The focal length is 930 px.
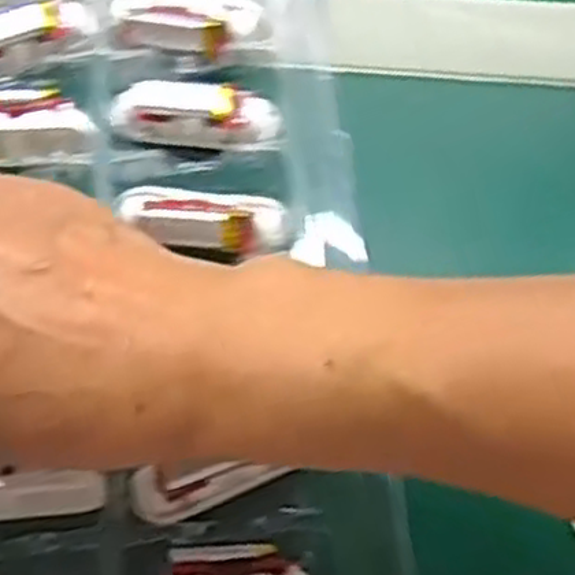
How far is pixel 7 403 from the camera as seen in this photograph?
0.808ft

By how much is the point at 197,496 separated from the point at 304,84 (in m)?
0.161

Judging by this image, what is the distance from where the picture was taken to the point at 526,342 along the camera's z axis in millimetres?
230

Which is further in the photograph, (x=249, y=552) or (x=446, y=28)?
(x=446, y=28)

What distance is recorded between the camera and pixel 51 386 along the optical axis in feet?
0.806

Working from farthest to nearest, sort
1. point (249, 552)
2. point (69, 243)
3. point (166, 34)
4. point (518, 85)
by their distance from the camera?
point (518, 85) → point (166, 34) → point (249, 552) → point (69, 243)

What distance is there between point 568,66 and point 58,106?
212 mm

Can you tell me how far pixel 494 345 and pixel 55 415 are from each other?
11.4 cm

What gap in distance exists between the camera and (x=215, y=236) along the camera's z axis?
33.3cm

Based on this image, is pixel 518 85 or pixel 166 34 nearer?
pixel 166 34

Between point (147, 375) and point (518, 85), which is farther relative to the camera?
point (518, 85)

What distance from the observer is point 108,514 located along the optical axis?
0.301m

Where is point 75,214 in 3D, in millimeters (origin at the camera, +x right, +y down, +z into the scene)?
(-62, -21, 269)

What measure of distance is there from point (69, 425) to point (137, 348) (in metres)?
0.028

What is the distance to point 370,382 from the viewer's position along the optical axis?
0.233 m

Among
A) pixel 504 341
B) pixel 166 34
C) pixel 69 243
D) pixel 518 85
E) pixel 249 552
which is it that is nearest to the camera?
pixel 504 341

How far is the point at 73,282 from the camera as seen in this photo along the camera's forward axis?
0.818 feet

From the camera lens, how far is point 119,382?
0.246 meters

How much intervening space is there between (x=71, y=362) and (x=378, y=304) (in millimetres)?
81

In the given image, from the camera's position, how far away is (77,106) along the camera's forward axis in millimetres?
357

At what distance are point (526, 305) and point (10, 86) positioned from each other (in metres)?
0.222

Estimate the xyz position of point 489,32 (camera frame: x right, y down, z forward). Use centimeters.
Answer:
(8.6, -10.9, 39.7)

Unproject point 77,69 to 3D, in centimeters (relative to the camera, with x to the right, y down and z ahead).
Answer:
(-8.3, -8.6, 35.6)
